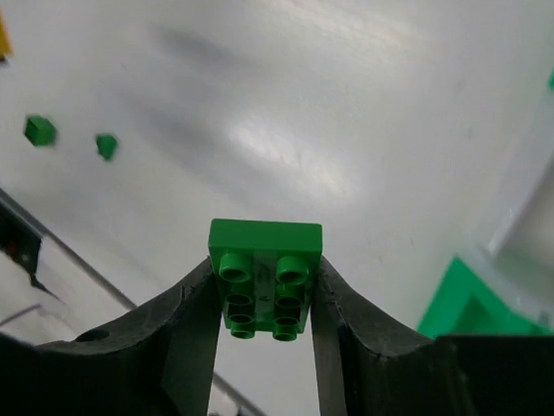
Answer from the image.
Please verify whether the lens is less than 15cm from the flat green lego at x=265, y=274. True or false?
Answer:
true
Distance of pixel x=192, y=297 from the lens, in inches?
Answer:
I'd say 3.9in.
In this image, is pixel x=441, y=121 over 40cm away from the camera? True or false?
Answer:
false
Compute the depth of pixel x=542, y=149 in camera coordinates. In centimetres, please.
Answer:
Close to 23.0cm.
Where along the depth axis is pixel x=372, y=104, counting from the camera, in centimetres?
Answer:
It's roughly 31.8cm from the lens.
